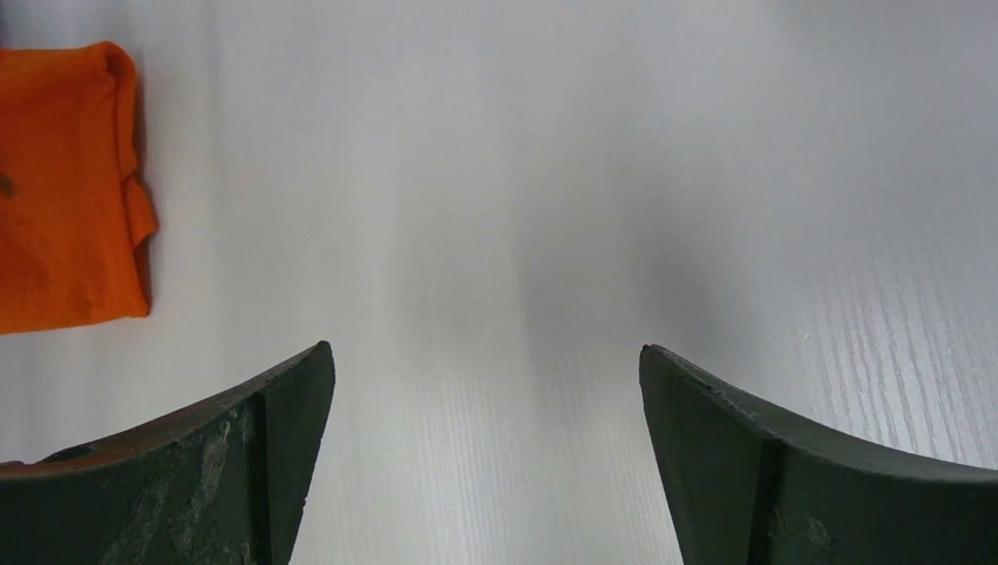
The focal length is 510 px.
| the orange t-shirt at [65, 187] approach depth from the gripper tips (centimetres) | 22.1 |
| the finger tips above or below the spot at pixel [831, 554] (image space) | above |
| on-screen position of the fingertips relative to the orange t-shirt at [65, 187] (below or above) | below |
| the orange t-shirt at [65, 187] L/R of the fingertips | left |
